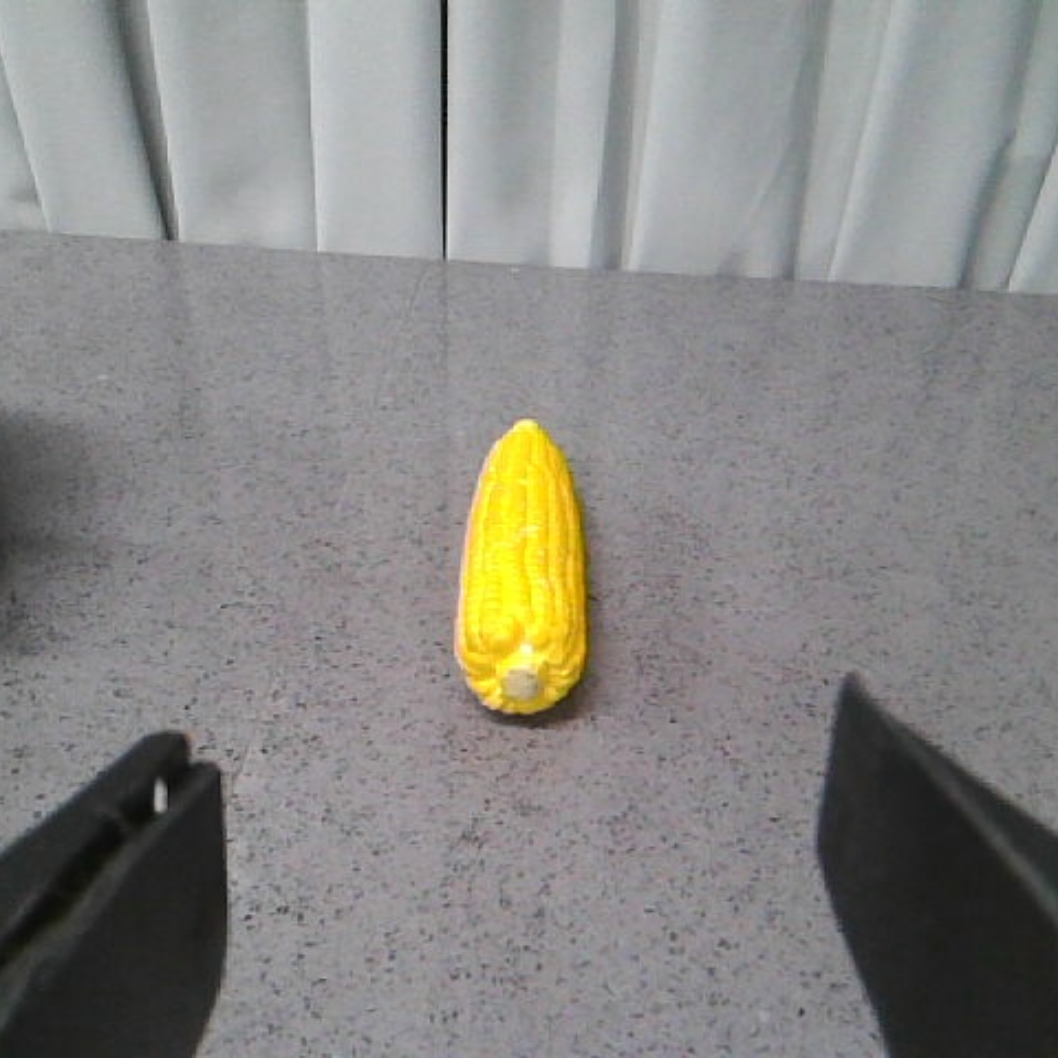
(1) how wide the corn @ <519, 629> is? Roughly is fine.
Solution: Close to 5 cm.
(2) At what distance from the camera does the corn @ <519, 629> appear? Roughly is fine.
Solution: 38 cm from the camera.
